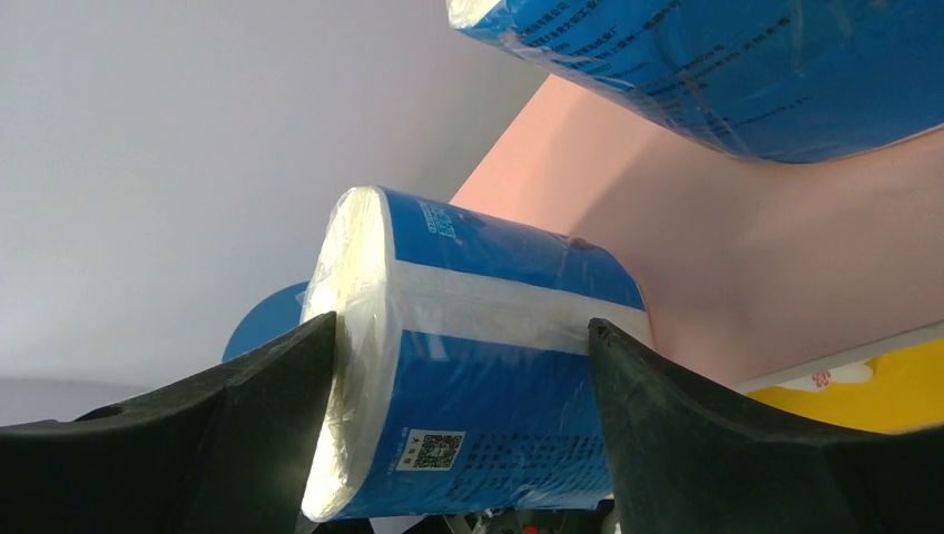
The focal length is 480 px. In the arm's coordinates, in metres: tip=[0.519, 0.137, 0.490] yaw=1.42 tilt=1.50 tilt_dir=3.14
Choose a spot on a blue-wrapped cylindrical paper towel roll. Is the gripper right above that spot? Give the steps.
Blue-wrapped cylindrical paper towel roll: pixel (466, 294)
Where the gripper would land: (462, 325)
Offset right in the image ≈ 0.023 m
Offset up in the image ≈ -0.002 m
Image right, in the arm's axes = (cos(yaw), sin(yaw)) = (cos(1.42), sin(1.42)) = (0.150, 0.989)
Image up, in the arm's axes = (-sin(yaw), cos(yaw)) = (-0.989, 0.150)
Move = offset right · image right + offset up · image up = 0.023 · (0.150, 0.989) + (-0.002) · (-0.989, 0.150) = (0.005, 0.022) m
New position = tip + move = (0.519, 0.137) + (0.005, 0.022) = (0.524, 0.159) m
Length of the move = √(0.005² + 0.022²) = 0.023 m
Lined up (within 0.02 m)? 0.023 ≥ 0.02, so no
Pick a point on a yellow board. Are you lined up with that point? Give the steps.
Yellow board: pixel (896, 403)
Where the gripper would land: (462, 325)
Offset right in the image ≈ 0.018 m
Offset up in the image ≈ -0.005 m
Image right, in the arm's axes = (cos(yaw), sin(yaw)) = (cos(1.42), sin(1.42)) = (0.150, 0.989)
Image up, in the arm's axes = (-sin(yaw), cos(yaw)) = (-0.989, 0.150)
Move = offset right · image right + offset up · image up = 0.018 · (0.150, 0.989) + (-0.005) · (-0.989, 0.150) = (0.008, 0.017) m
New position = tip + move = (0.519, 0.137) + (0.008, 0.017) = (0.527, 0.154) m
Length of the move = √(0.008² + 0.017²) = 0.019 m
Lined up (within 0.02 m)? 0.019 < 0.02, so yes
